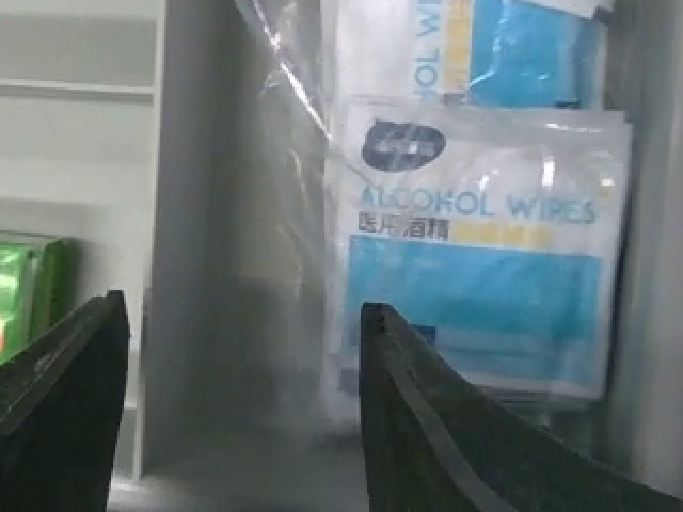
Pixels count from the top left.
How far away does the spot at 630,218 sit from the point where this was shot (inches)? Format: JSON
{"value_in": 6.4}
what depth is the spot at 521,493 at
Report lengths in inches. Format: JSON
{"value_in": 3.0}
Straight-line distance, the spot at 553,180 to the spot at 176,442 (inches)? Format: JSON
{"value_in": 3.2}
From the camera, how far is the spot at 176,442 (inches)? Format: JSON
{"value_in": 6.7}
What is the Euclidean distance between the spot at 630,218 and the spot at 564,158 (inches)? Format: JSON
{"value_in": 0.6}
Taking 10 inches as the threshold, is the spot at 73,301 beyond it from the camera? Format: JSON
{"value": false}
Estimate how far from the lens the spot at 186,284 is. Report lengths in inches. Format: JSON
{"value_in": 6.8}
